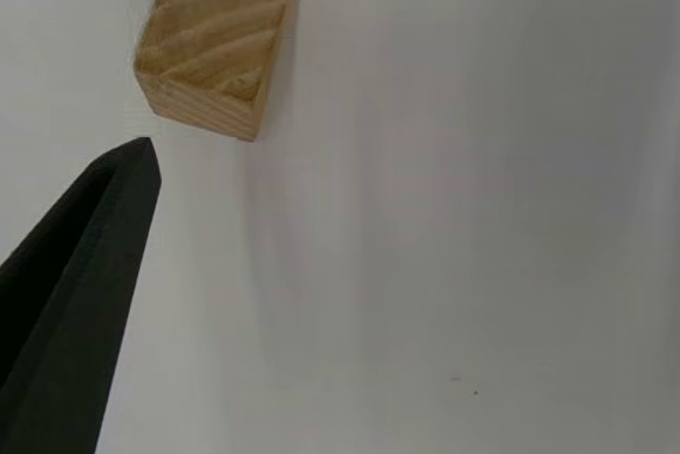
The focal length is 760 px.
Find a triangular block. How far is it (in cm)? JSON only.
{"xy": [217, 31], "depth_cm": 15.5}
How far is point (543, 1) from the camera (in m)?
0.162
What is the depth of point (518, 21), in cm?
16.6
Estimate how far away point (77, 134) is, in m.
0.191
